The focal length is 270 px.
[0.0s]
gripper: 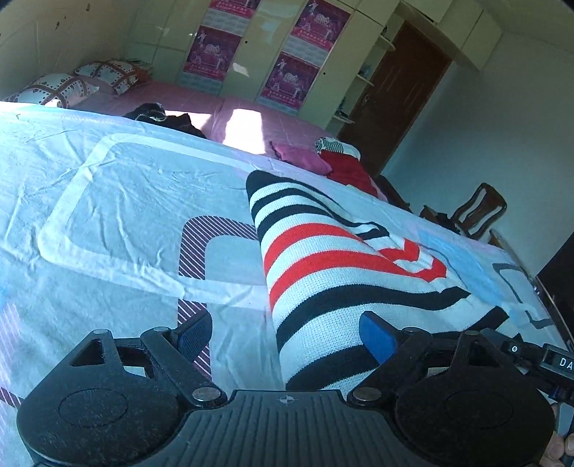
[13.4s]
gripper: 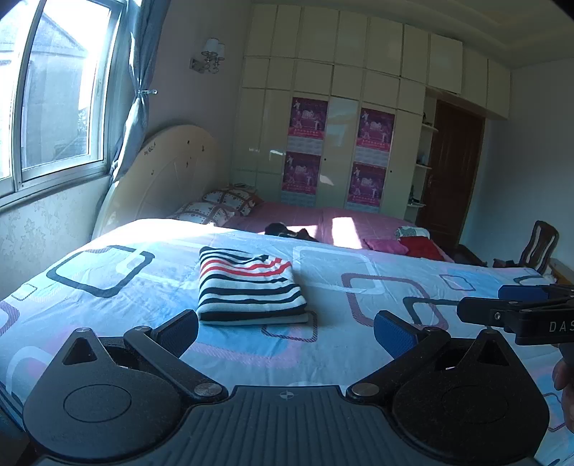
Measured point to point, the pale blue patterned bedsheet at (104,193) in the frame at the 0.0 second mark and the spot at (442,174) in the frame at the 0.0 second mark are 3.24 m apart.
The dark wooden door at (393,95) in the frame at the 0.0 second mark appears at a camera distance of 2.88 m.
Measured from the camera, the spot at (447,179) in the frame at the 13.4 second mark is 3.23 m away.
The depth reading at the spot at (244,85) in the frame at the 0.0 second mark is 2.21 m.
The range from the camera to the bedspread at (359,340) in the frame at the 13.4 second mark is 0.56 m.
